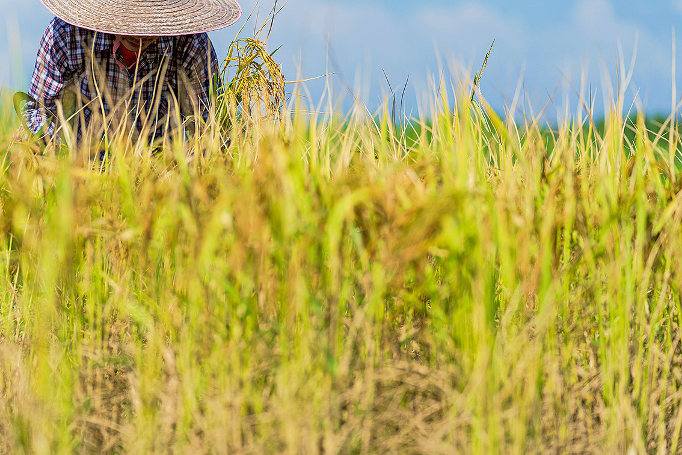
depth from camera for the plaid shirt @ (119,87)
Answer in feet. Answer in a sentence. The plaid shirt @ (119,87) sits about 8.3ft away.
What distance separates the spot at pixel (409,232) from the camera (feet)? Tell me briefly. Estimated at 4.8ft.
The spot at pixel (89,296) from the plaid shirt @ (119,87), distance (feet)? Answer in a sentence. They're about 3.2ft apart.
